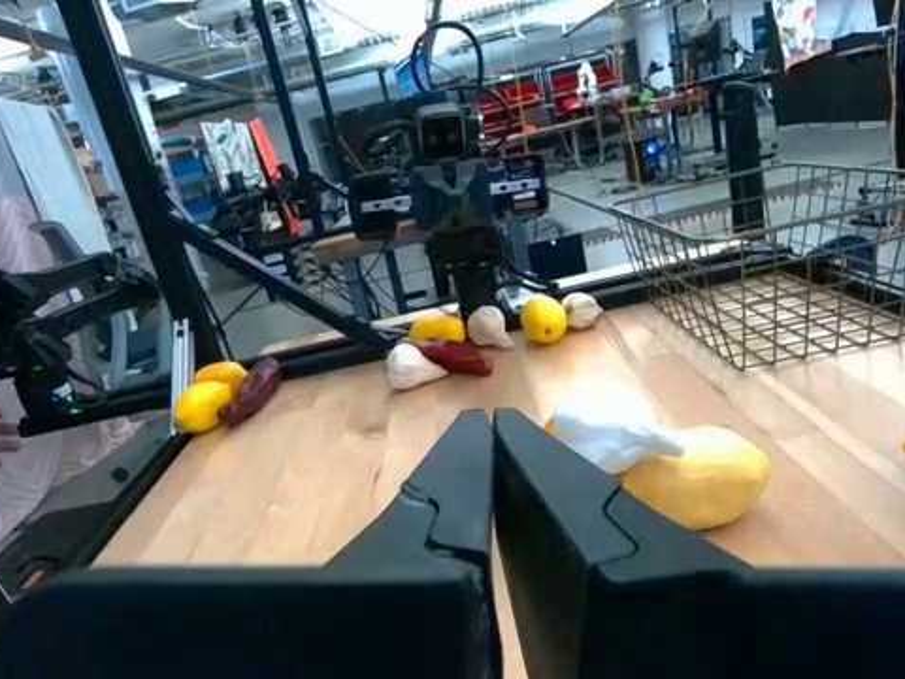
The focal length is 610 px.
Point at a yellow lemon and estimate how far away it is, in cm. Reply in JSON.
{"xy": [543, 314], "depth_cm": 68.0}
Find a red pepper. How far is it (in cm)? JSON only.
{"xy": [455, 355], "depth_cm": 66.6}
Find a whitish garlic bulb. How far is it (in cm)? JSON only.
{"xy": [413, 370], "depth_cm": 65.1}
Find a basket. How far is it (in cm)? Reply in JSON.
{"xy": [815, 264], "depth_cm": 67.8}
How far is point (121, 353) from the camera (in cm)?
247.4
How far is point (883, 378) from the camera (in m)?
0.458
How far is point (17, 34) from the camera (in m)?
2.205
